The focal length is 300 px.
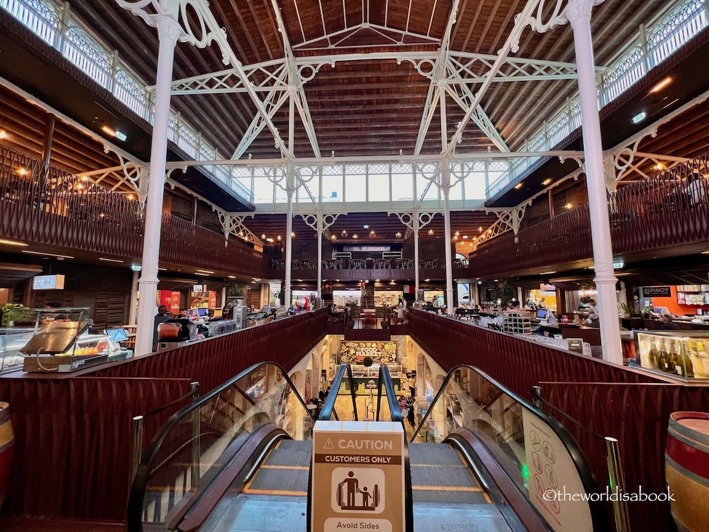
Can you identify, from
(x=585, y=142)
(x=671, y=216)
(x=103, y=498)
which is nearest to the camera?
(x=103, y=498)

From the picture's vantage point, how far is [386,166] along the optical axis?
17250 mm

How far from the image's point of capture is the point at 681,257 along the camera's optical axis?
7789mm

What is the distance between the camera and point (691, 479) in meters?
1.75

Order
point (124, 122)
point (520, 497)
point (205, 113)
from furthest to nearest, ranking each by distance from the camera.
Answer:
point (205, 113) > point (124, 122) > point (520, 497)

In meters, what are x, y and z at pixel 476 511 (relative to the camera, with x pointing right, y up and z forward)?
(0.84, -1.70, 2.09)

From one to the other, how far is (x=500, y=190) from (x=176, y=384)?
1458cm

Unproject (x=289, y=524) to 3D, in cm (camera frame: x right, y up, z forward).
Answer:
(-41, -162, 189)

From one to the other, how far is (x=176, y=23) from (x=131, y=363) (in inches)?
177

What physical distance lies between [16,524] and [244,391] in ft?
6.53

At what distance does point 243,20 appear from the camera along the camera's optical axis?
847 cm

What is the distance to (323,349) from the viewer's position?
1695 centimetres

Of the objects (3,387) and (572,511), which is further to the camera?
(3,387)

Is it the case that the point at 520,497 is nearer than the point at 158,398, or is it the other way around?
the point at 520,497

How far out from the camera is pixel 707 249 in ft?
20.5

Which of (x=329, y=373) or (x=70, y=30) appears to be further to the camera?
(x=329, y=373)

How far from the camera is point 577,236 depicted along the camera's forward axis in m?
8.80

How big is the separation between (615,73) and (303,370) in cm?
1324

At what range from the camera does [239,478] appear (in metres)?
2.38

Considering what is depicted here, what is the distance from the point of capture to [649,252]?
698 cm

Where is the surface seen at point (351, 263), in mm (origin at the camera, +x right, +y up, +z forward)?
(-214, 166, 20734)

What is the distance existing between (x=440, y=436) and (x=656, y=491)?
7091mm

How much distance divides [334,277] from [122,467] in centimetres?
1766
